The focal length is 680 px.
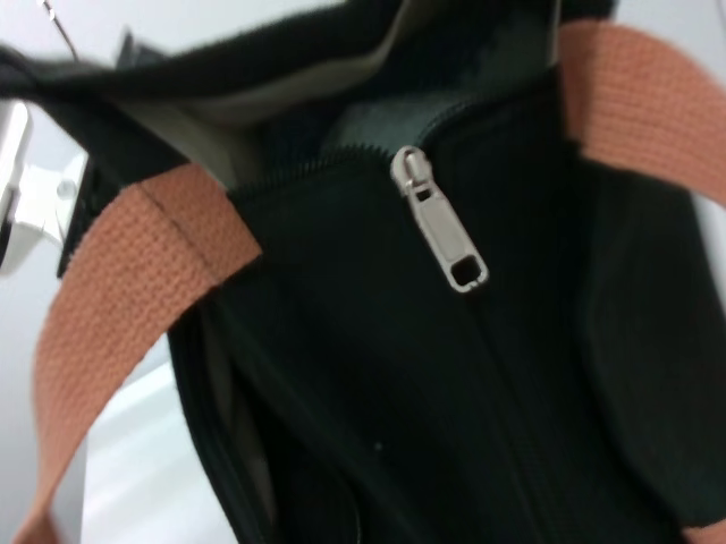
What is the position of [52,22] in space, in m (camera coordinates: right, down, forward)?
(-0.326, -0.258, 0.710)

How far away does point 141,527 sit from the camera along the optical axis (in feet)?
1.888

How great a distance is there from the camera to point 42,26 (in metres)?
0.714

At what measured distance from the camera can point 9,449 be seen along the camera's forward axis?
774mm

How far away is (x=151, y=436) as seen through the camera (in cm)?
72.1

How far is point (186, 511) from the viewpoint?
22.37 inches

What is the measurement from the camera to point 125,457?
70.8cm

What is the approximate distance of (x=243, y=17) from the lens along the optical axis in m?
0.776

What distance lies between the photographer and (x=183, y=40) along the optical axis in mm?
761

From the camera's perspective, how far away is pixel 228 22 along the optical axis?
77.2 centimetres
